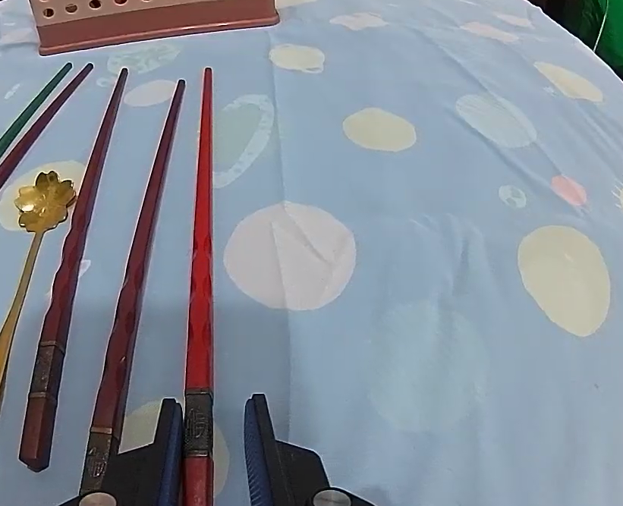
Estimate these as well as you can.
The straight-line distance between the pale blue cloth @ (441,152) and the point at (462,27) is 195 millimeters.
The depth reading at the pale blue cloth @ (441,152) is 209 millimeters.
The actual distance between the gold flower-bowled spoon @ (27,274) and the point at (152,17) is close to 230 millimeters.
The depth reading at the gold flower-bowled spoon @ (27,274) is 154 millimeters.
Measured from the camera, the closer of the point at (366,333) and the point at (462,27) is the point at (366,333).
